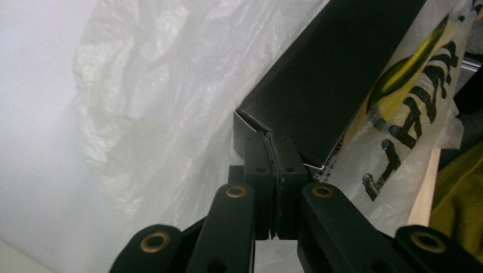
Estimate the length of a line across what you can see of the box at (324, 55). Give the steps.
Actual size ≈ 4.2 cm
Edge pixels: (297, 39), (371, 85)
Size in the image = √((371 - 297)² + (85 - 39)²) = 87 px
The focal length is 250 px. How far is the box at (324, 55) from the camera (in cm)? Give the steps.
Depth = focal length × actual size / size in the image = 250 × 4.2 / 87 = 12.1 cm
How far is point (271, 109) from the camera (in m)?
0.101
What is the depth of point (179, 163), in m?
0.164
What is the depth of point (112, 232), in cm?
14.7
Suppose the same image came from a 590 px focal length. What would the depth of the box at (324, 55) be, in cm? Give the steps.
Depth = focal length × actual size / size in the image = 590 × 4.2 / 87 = 28.5 cm
